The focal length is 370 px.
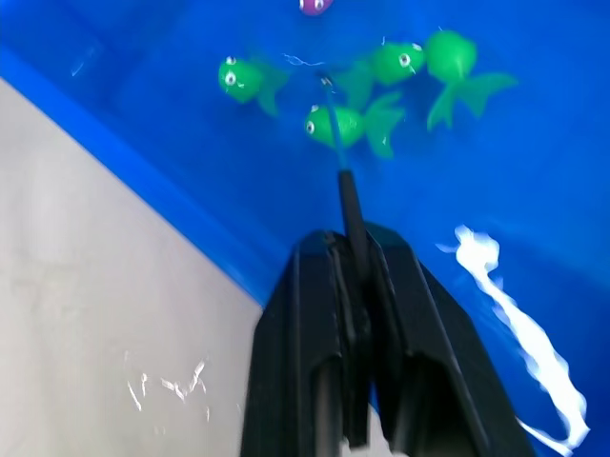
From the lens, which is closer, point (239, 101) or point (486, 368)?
point (486, 368)

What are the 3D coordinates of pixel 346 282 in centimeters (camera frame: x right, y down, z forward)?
(0.8, 1.1, 7.1)

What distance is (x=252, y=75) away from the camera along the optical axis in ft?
0.559

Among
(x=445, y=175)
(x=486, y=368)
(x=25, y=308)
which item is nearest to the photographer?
(x=486, y=368)

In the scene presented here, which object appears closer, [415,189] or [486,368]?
[486,368]

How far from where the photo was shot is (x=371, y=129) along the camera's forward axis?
0.535 ft

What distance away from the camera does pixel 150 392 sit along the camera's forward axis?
0.631ft

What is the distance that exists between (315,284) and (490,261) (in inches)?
4.44

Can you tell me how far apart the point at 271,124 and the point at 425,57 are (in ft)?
0.242

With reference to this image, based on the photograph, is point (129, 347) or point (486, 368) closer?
point (486, 368)

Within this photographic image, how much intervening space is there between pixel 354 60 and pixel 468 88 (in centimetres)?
5.2

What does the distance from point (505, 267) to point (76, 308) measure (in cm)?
22.5

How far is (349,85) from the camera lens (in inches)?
6.60

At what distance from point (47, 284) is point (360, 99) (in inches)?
8.24

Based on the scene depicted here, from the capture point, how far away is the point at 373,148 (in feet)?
0.530

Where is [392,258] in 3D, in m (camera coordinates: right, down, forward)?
(0.016, 0.006, 0.070)

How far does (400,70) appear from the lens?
16.1cm

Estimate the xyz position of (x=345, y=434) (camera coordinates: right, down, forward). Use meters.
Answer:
(0.007, 0.038, 0.067)

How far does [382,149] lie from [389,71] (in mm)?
35

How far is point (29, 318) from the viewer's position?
220mm

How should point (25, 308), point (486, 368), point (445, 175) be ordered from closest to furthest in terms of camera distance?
point (486, 368), point (445, 175), point (25, 308)

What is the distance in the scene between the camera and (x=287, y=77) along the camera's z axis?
6.85 inches

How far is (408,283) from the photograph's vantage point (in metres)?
0.065
